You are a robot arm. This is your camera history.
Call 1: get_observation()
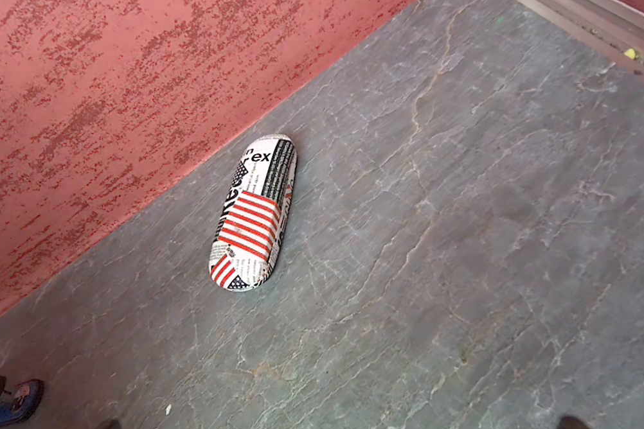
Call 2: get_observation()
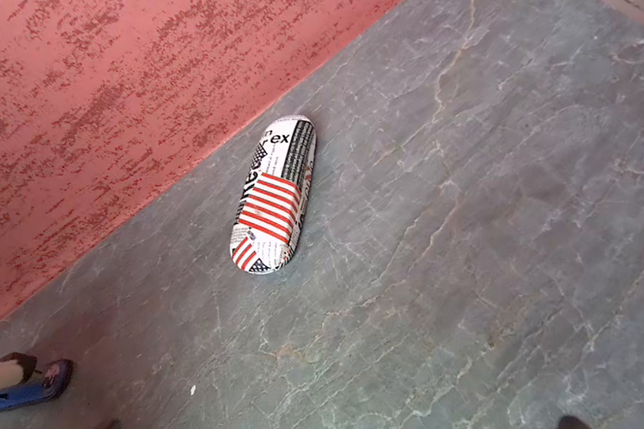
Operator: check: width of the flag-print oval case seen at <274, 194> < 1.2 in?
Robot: No.
